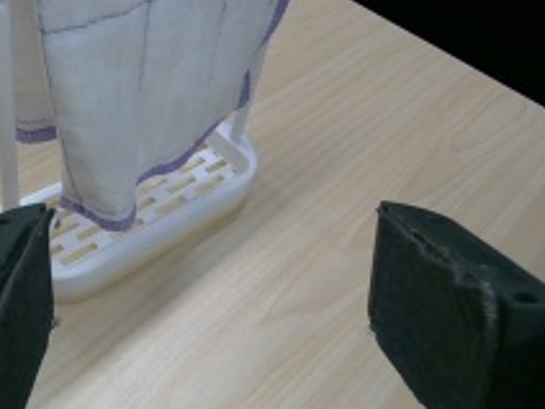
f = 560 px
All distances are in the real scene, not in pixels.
line length the spot at pixel (158, 374) to the spot at pixel (116, 47)	15.9cm.
deeper object, the spot at pixel (6, 351) vs the spot at pixel (366, 194)	The spot at pixel (366, 194).
camera depth of the spot at pixel (158, 374)	26.5cm.
true distance the spot at pixel (6, 351) to the spot at pixel (366, 194)	33.7cm.
less depth (the spot at pixel (412, 281) vs the spot at pixel (47, 399))	The spot at pixel (412, 281).
the spot at pixel (116, 47) camera distance	18.1cm.
the spot at pixel (361, 237) distance from viewpoint	36.4cm.
